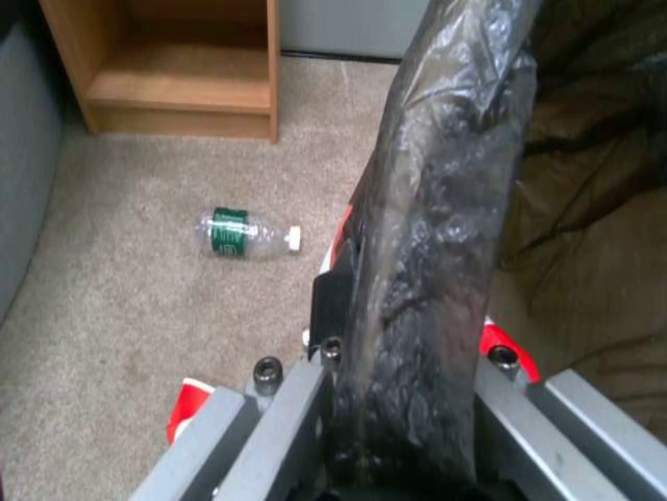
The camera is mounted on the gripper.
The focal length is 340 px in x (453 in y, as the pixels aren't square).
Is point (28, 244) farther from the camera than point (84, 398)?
Yes.
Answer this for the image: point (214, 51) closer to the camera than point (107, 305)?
No.
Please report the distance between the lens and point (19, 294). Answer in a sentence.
Its depth is about 511 millimetres.
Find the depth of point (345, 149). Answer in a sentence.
It's 775 millimetres away.
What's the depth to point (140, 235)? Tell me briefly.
Somewhere near 589 millimetres.
